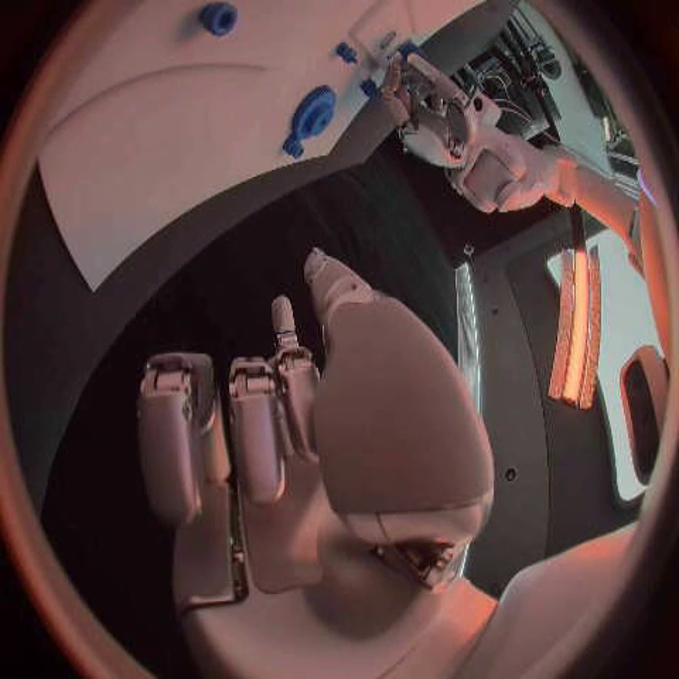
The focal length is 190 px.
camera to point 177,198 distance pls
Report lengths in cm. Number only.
11.4
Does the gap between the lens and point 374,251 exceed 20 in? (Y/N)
Y
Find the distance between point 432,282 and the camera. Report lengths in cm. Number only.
163.6
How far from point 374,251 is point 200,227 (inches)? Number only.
44.6
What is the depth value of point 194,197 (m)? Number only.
0.133
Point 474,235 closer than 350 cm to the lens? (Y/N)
Y
